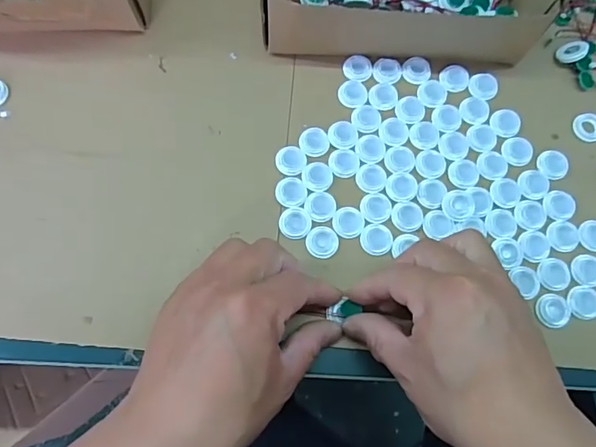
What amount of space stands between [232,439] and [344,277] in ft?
0.44

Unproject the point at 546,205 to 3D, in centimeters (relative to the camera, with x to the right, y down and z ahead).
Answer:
(18.2, -1.3, 36.0)

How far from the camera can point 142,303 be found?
1.122 feet

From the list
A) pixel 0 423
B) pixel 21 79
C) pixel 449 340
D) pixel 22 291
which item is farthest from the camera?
pixel 0 423

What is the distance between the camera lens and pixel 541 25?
35.0 centimetres

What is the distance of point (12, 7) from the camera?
13.58 inches

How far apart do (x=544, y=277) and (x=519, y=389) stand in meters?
0.13

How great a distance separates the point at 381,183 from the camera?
0.36 meters

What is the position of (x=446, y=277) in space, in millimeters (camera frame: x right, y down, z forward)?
(79, 29, 260)

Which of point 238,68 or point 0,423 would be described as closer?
point 238,68

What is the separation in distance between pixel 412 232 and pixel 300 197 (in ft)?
0.28

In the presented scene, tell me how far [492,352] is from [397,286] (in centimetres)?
6.2

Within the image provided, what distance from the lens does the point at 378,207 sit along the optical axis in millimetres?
356

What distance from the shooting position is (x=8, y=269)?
0.34 meters

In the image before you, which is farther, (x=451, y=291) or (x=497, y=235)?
(x=497, y=235)

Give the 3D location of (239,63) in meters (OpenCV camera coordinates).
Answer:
(-0.047, -0.129, 0.393)

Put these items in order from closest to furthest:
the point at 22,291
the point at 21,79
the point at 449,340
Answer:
the point at 449,340 < the point at 22,291 < the point at 21,79

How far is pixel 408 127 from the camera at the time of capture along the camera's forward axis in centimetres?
37.6

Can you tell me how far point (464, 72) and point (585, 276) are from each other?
17.7cm

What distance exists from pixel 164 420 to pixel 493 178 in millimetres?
278

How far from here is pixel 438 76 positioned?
0.39m

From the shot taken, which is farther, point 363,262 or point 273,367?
point 363,262

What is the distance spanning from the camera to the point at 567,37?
398 millimetres
